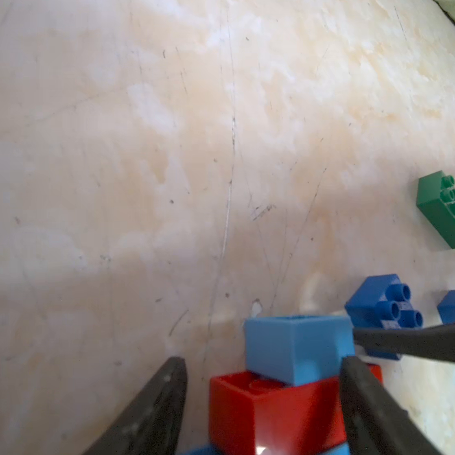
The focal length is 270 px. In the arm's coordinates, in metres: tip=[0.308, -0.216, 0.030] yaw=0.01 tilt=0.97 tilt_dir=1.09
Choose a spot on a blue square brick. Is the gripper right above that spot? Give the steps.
Blue square brick: pixel (296, 346)
Going straight down, the gripper lands at: (260, 371)
Gap right in the picture ≈ 0.007 m
Gap up in the picture ≈ 0.008 m
Picture right, in the arm's axes = (cos(yaw), sin(yaw)) = (cos(0.01), sin(0.01)) = (1.000, 0.010)
Picture up, in the arm's axes = (-sin(yaw), cos(yaw)) = (-0.010, 1.000)
Move = gap right × picture right + gap up × picture up = 0.007 × (1.000, 0.010) + 0.008 × (-0.010, 1.000) = (0.007, 0.008) m
Goal = tip + move = (0.308, -0.216) + (0.007, 0.008) = (0.315, -0.208) m
Distance to move = √(0.007² + 0.008²) = 0.011 m
Lined up (within 0.02 m)? 0.011 < 0.02, so yes
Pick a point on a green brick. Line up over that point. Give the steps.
Green brick: pixel (442, 204)
Going straight down, the gripper lands at: (260, 371)
Gap right in the picture ≈ 0.178 m
Gap up in the picture ≈ 0.099 m
Picture right, in the arm's axes = (cos(yaw), sin(yaw)) = (cos(0.01), sin(0.01)) = (1.000, 0.010)
Picture up, in the arm's axes = (-sin(yaw), cos(yaw)) = (-0.010, 1.000)
Move = gap right × picture right + gap up × picture up = 0.178 × (1.000, 0.010) + 0.099 × (-0.010, 1.000) = (0.177, 0.101) m
Goal = tip + move = (0.308, -0.216) + (0.177, 0.101) = (0.485, -0.115) m
Distance to move = √(0.177² + 0.101²) = 0.204 m
Lined up before the move (within 0.02 m)? 0.204 ≥ 0.02, so no
